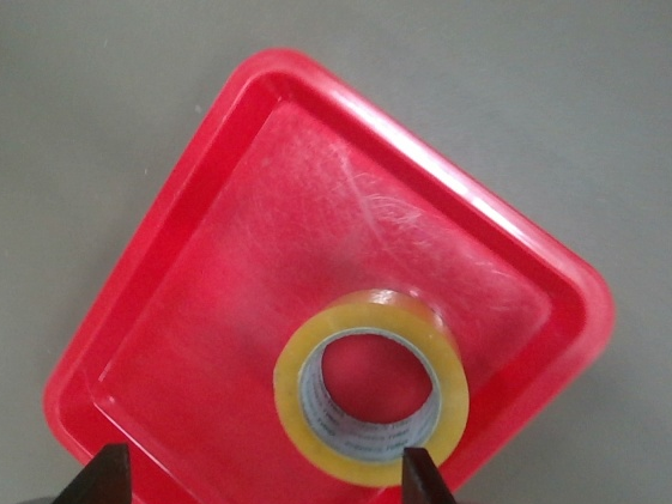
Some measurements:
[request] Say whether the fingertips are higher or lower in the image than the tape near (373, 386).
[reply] lower
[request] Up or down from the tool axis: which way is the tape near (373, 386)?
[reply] down
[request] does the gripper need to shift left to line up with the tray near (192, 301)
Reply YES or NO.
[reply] YES
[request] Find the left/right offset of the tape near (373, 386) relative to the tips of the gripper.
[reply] 0.061m right
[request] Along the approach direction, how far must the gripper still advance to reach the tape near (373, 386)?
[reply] 0.149m
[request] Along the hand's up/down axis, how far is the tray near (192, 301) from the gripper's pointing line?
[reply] 0.030m up
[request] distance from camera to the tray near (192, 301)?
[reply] 0.342m
